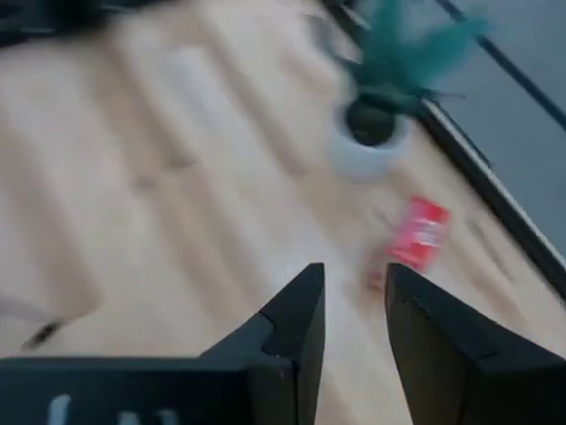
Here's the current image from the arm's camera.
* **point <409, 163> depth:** 22 inches
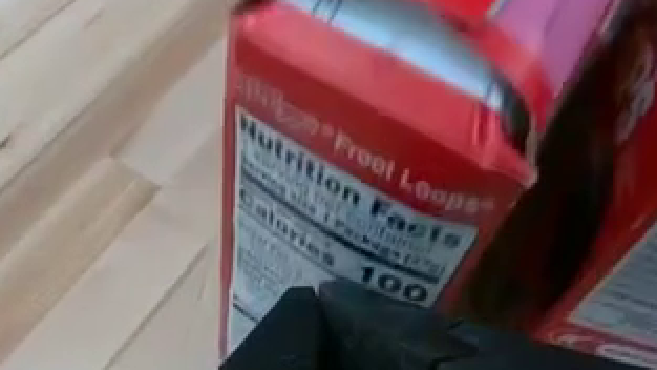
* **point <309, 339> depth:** 3 inches
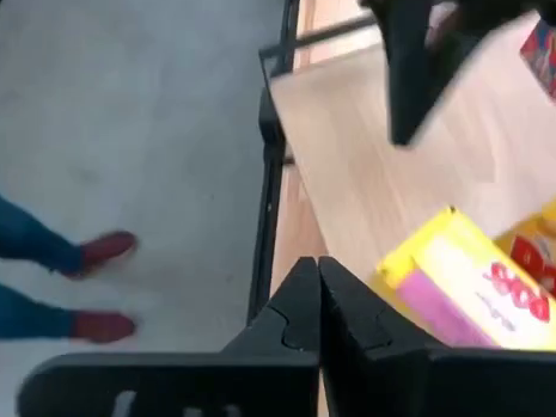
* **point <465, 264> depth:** 5 inches
